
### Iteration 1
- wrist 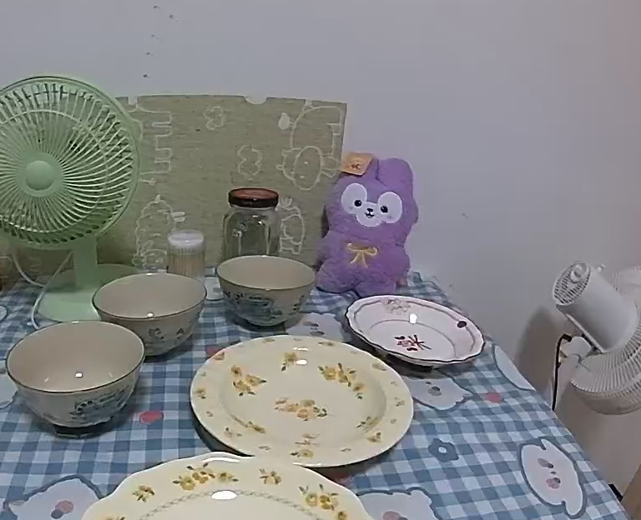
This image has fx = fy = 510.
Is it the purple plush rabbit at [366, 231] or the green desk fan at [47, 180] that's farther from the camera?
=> Looks like the purple plush rabbit.
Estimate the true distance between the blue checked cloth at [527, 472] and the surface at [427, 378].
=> I get 0.169 m.
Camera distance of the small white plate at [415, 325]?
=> Its depth is about 0.684 m.

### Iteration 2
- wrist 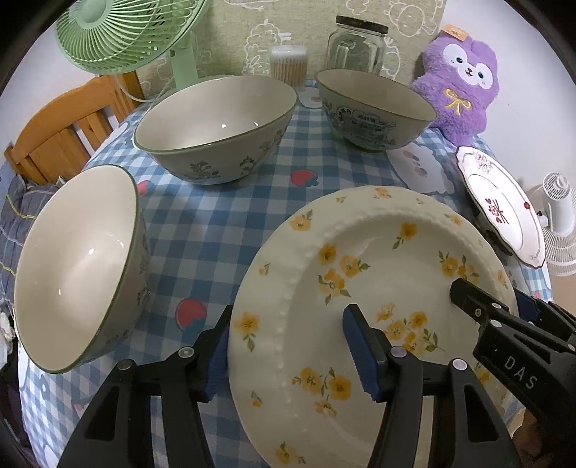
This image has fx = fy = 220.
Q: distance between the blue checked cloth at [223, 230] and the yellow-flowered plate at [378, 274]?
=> 0.114 m
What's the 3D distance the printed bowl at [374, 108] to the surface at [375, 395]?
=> approx 0.177 m
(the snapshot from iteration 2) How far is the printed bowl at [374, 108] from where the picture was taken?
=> The depth is 0.133 m.
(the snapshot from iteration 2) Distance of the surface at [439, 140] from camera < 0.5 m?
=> Yes.

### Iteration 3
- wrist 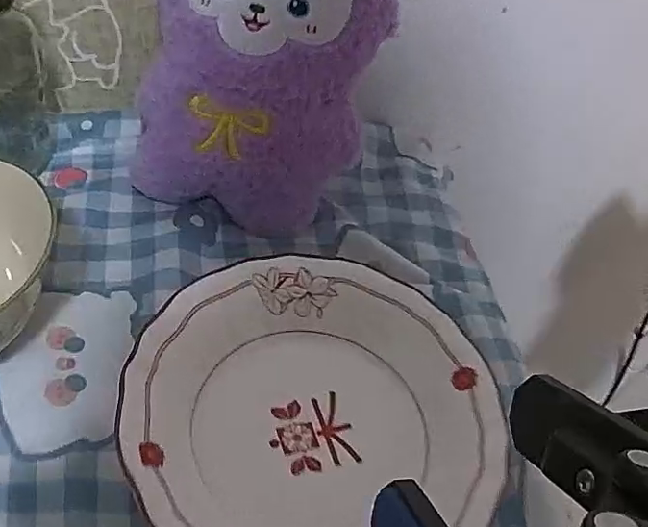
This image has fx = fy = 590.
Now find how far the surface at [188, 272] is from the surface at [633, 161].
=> About 0.498 m, straight-line.
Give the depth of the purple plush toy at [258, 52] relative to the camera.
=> Approximately 0.295 m.
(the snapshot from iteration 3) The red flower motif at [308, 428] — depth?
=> It's roughly 0.271 m from the lens.
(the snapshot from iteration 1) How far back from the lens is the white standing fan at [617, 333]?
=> Depth: 0.806 m.

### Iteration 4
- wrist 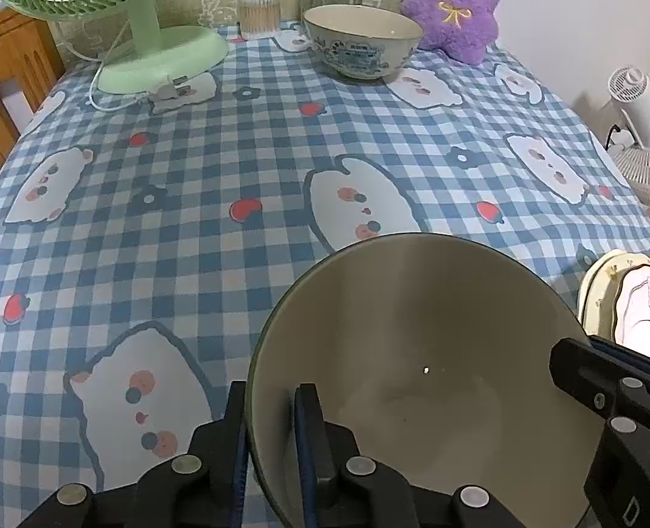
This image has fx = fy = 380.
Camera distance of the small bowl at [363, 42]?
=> That's 0.300 m.
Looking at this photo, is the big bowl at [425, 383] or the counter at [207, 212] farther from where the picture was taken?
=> The counter, I'd say.
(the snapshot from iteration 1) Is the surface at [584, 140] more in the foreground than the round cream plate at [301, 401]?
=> No.
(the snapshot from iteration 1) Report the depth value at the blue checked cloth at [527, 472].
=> 0.434 m or so.

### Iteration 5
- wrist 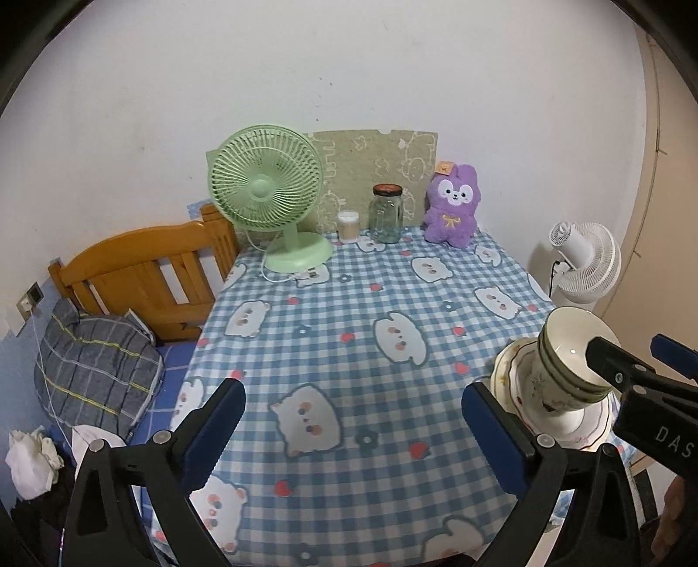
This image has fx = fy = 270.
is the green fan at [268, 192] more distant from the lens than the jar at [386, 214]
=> No.
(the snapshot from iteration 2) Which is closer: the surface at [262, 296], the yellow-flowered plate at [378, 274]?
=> The nearer one is the surface at [262, 296].
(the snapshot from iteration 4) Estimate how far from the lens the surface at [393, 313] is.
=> It's 0.147 m away.
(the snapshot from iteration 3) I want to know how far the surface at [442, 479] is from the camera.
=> 0.256 m, roughly.
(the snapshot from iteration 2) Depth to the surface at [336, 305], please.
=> The camera is 0.125 m from the surface at [336, 305].
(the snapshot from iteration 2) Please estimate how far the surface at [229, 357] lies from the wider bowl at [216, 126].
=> That's roughly 0.189 m.
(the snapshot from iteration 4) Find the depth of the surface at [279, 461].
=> 0.091 m, roughly.
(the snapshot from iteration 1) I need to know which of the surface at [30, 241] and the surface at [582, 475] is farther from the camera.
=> Farther: the surface at [30, 241]
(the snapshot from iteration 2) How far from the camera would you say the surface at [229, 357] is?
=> That's 0.090 m.
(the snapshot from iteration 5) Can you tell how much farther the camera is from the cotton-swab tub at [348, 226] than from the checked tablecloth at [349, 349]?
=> 0.230 m more distance.
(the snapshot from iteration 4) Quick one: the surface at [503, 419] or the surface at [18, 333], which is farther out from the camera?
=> The surface at [18, 333] is the farther one.
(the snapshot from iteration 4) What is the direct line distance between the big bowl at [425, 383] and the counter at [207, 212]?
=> Just about 0.183 m.
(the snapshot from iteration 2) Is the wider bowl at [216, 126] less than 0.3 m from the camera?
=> Yes.
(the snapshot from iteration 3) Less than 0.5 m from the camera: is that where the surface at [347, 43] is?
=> Yes.
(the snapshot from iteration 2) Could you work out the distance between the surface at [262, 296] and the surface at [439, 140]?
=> About 0.313 m apart.
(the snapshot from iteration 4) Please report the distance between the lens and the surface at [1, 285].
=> Close to 0.200 m.
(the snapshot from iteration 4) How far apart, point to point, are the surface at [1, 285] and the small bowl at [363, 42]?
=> That's roughly 0.366 m.
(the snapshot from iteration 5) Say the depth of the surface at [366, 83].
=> It's roughly 0.471 m from the lens.
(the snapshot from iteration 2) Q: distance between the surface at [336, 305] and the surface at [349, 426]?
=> My estimate is 0.072 m.
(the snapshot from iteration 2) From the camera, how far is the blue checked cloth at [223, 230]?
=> I'd estimate 0.160 m.
